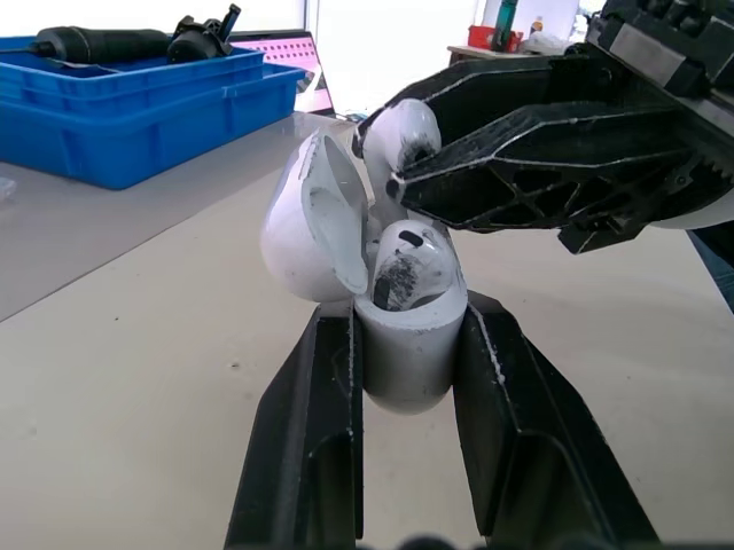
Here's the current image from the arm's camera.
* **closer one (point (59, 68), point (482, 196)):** Point (482, 196).
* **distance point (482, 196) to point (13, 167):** 17.0 inches.
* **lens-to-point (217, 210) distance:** 13.9 inches.
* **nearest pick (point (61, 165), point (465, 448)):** Point (465, 448).
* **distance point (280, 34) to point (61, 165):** 32.5 inches.
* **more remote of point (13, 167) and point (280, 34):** Point (280, 34).
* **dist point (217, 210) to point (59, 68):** 9.7 inches.
